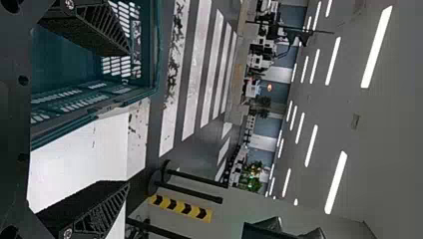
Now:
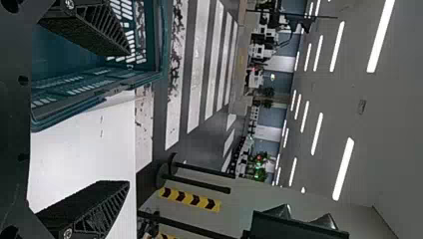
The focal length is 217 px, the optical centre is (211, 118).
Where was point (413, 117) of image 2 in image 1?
[404, 134]
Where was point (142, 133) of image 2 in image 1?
[136, 140]
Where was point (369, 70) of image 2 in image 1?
[363, 85]
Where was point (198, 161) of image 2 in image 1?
[191, 169]
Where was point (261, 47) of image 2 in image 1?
[259, 57]
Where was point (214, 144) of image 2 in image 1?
[209, 152]
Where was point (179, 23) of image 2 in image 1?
[178, 32]
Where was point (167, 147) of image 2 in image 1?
[160, 154]
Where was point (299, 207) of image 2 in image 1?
[291, 219]
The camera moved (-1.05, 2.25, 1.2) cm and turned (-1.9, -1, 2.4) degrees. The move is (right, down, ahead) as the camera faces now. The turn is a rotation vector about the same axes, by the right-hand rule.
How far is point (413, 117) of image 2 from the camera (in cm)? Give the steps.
Same point in image 1: (404, 134)
Lens distortion: small
With the camera's turn undone = (404, 134) rotated by (1.9, 1, -2.4) degrees = (411, 119)
Shift in x = 411 - 413 = -2 px, too small to triangulate
Depth ≈ 234.7 cm
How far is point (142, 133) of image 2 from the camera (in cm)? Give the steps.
Same point in image 1: (136, 140)
Lens distortion: small
With the camera's turn undone = (136, 140) rotated by (1.9, 1, -2.4) degrees = (141, 136)
Shift in y = 136 - 133 = 3 px, too small to triangulate
Depth ≈ 213.7 cm
